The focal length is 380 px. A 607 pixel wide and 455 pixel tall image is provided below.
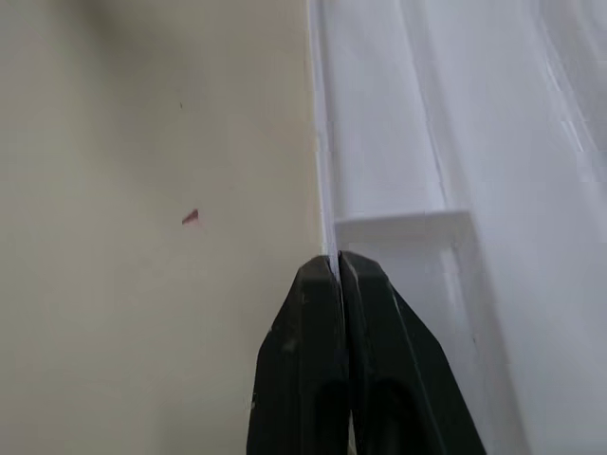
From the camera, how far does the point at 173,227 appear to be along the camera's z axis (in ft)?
0.388

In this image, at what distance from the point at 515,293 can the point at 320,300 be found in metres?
0.063

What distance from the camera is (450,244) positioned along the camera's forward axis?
10.9cm

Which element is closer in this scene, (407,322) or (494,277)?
(407,322)

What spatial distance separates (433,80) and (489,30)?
30 mm

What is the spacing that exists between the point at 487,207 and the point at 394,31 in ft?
0.248

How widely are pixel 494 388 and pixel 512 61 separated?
0.111 meters

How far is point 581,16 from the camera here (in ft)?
0.431

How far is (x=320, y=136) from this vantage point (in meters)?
0.123

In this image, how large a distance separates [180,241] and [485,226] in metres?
0.093

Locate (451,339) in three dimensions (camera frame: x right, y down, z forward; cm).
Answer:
(4.1, 3.0, 9.8)

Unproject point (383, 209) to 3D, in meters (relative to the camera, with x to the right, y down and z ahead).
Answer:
(0.026, -0.006, 0.113)

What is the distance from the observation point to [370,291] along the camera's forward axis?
73 millimetres

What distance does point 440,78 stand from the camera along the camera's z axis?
5.16 inches

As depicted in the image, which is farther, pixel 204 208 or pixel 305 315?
pixel 204 208

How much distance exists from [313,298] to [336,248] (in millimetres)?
35

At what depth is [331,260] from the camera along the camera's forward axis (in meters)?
0.090

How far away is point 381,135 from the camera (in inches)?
4.86

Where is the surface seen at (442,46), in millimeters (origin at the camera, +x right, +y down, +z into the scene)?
(53, -67, 135)

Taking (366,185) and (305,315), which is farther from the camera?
(366,185)

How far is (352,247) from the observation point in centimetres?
10.8
